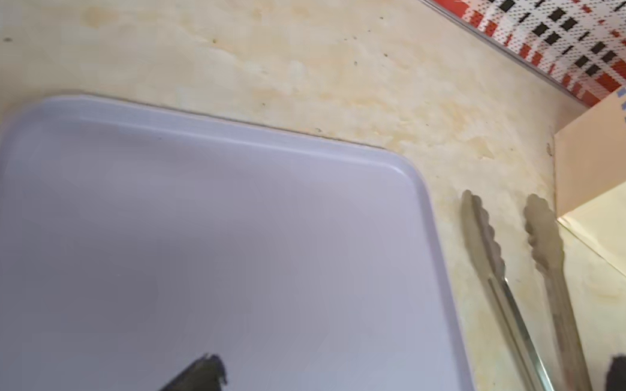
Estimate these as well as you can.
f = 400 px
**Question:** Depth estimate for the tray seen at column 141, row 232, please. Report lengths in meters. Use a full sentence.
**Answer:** The distance from the camera to the tray seen at column 141, row 232 is 0.250 meters.

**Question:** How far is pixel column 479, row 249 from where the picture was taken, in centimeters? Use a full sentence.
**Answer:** The distance from the camera to pixel column 479, row 249 is 35.3 centimeters.

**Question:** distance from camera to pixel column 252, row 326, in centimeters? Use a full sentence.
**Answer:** The z-distance from the camera to pixel column 252, row 326 is 25.1 centimeters.

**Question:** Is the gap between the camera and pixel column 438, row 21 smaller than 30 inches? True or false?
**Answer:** True.

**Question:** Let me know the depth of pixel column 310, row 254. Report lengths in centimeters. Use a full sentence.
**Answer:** In this image, the depth of pixel column 310, row 254 is roughly 28.2 centimeters.

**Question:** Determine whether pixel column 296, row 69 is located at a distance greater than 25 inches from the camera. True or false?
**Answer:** False.

